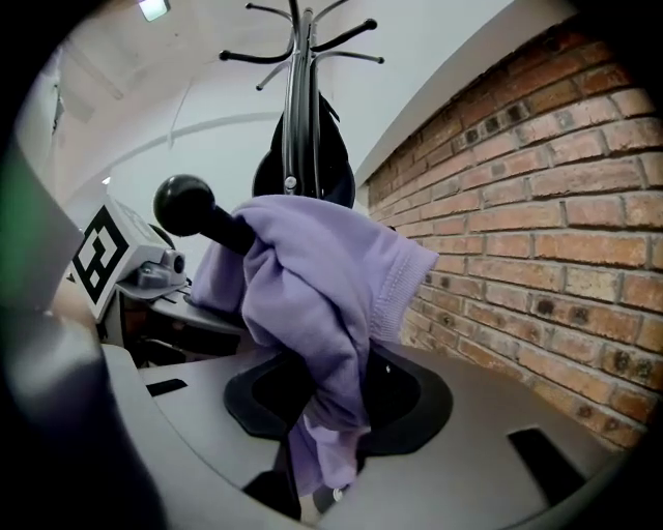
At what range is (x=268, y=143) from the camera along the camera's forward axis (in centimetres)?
92.1

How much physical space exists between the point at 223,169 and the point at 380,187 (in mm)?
1083

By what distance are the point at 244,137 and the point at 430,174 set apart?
49.30 inches

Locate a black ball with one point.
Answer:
(183, 204)

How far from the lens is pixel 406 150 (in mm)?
516

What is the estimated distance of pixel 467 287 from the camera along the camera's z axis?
13.60 inches

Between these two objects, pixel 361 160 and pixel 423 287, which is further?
pixel 361 160

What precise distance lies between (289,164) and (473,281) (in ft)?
1.559

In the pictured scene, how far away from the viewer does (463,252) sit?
1.164ft

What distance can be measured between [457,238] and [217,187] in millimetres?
1363

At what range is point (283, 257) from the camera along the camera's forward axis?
3.40 inches

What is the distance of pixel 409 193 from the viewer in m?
0.554

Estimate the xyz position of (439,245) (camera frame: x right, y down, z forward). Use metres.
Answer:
(0.336, -0.054, 0.440)

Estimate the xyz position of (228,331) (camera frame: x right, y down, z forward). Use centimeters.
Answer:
(-7.7, 5.1, 9.7)

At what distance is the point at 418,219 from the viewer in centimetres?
53.1

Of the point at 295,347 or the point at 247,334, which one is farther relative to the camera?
the point at 247,334

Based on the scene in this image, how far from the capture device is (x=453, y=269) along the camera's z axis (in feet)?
1.293

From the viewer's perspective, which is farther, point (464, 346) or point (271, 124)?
point (271, 124)
